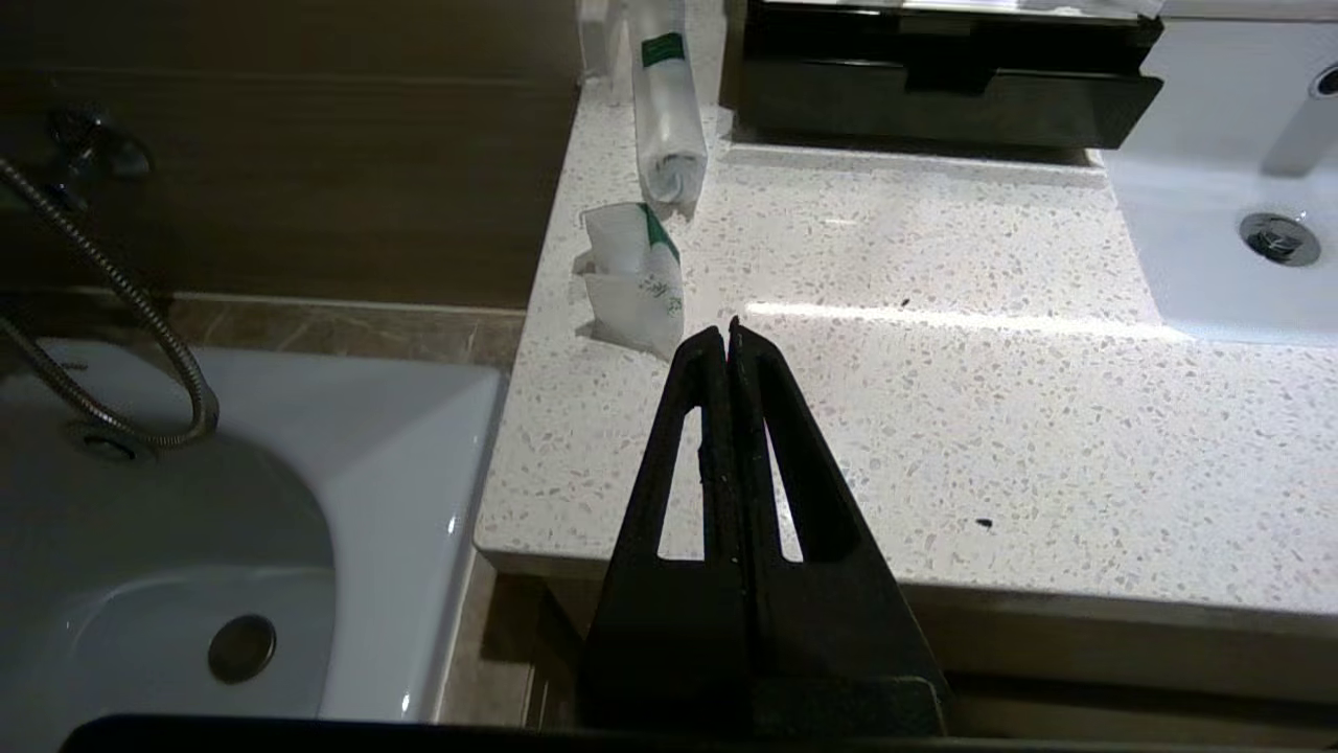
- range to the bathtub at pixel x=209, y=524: 78.0 centimetres
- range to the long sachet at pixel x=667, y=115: 40.3 centimetres
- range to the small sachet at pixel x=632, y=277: 30.2 centimetres
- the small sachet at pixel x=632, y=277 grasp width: 4.5 centimetres
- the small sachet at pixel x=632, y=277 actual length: 6.7 centimetres
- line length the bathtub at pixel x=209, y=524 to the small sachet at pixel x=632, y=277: 73.6 centimetres
